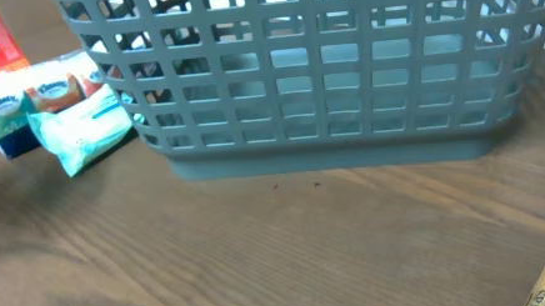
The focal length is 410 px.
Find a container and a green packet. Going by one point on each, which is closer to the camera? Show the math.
Container: at (326, 71), depth ≈ 30.0 cm
Green packet: at (83, 124), depth ≈ 41.6 cm
Compare the depths: 30.0 < 41.6
Answer: container
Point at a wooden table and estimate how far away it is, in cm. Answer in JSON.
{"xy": [276, 284], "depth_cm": 29.6}
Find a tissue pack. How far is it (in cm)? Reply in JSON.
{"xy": [8, 109], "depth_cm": 43.0}
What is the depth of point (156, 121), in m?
0.336
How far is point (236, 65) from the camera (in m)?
0.304
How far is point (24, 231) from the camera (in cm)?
36.9
